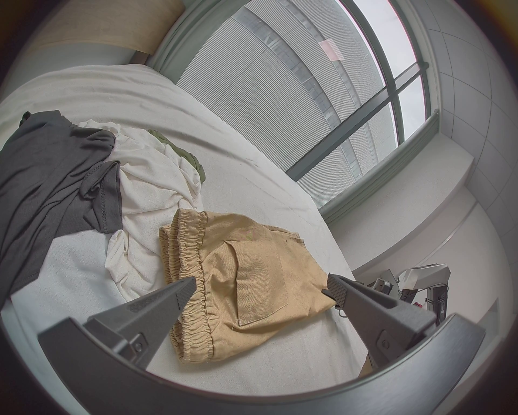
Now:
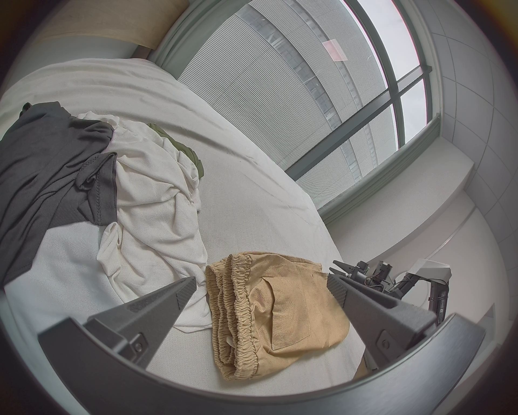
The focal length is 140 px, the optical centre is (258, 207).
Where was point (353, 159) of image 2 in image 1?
[353, 158]
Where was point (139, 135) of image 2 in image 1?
[141, 142]
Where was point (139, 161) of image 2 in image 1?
[142, 169]
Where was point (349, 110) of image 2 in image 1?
[347, 109]
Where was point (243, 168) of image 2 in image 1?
[244, 171]
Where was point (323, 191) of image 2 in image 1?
[324, 191]
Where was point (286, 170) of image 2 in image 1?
[287, 171]
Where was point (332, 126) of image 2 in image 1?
[331, 126]
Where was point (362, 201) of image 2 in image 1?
[363, 199]
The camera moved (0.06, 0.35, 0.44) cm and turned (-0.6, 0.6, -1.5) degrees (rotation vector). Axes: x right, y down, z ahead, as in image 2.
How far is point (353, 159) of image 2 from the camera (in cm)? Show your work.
Match in image 1: (353, 158)
Lens distortion: too large to triangulate
Depth by eye ≈ 137.9 cm
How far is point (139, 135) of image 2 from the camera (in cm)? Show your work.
Match in image 1: (141, 142)
Lens distortion: too large to triangulate
Depth by eye ≈ 17.2 cm
